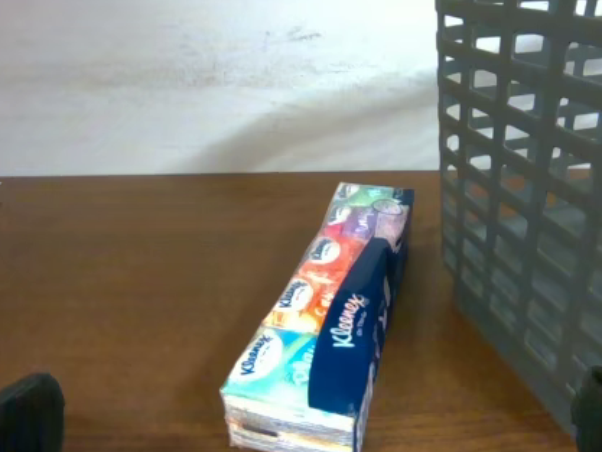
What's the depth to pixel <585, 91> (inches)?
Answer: 6.8 inches, roughly.
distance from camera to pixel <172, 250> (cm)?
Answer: That's 47.9 centimeters.
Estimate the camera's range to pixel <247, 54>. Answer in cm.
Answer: Roughly 56.3 centimeters.
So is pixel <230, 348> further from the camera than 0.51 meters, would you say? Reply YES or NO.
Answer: NO
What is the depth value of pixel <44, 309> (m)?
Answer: Its depth is about 0.408 meters.
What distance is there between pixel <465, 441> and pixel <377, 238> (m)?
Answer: approx 0.154 meters
